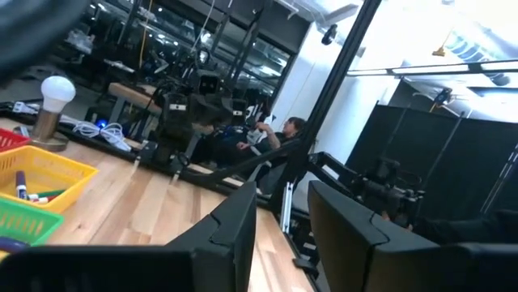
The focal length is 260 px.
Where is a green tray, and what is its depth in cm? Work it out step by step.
Pixel: (29, 223)
Opposite edges: (23, 241), (32, 208)
Span in the image = sqrt((32 - 23)^2 + (241 - 208)^2) = 34 px
Physical span: about 3.8 cm
Depth = focal length * physical span / span in the image = 260 * 3.8 / 34 = 29.1 cm
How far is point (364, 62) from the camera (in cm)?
377.1
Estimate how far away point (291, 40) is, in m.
4.007
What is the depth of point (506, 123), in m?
1.798
